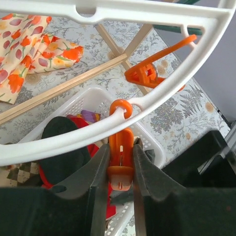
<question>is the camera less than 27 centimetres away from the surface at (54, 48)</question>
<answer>No.</answer>
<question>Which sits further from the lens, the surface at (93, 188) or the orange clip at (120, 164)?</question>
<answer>The orange clip at (120, 164), by depth.</answer>
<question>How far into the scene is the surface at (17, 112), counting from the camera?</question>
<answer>It's 48.6 centimetres away.</answer>
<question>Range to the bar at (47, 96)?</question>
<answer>53.5 centimetres or so.</answer>
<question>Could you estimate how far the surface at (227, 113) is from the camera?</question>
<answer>Approximately 84.7 centimetres.</answer>
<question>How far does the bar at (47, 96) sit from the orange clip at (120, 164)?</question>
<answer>Around 45.6 centimetres, point to point.</answer>
